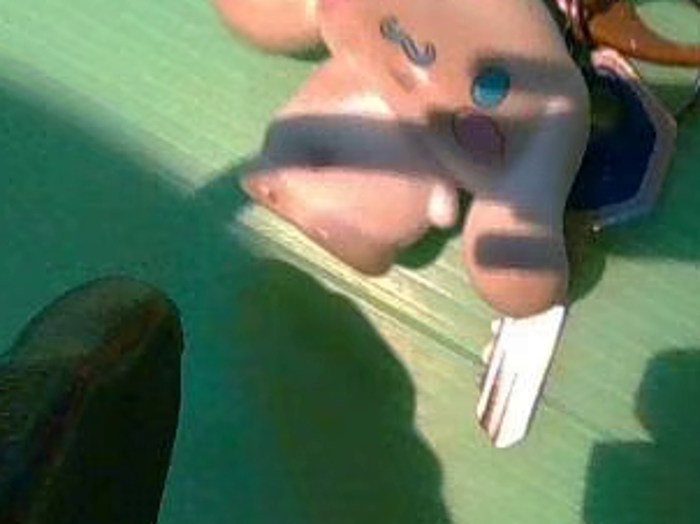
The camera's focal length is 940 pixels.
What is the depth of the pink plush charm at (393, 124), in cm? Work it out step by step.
True size ≈ 3.5 cm
Opposite edges: (272, 124), (587, 124)
Size in pixels = 587 − 272 = 315 px
Depth = focal length × true size ÷ size in pixels = 940 × 3.5 ÷ 315 = 10.4 cm
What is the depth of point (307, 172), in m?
0.103
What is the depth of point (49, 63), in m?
0.128
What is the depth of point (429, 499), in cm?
11.4
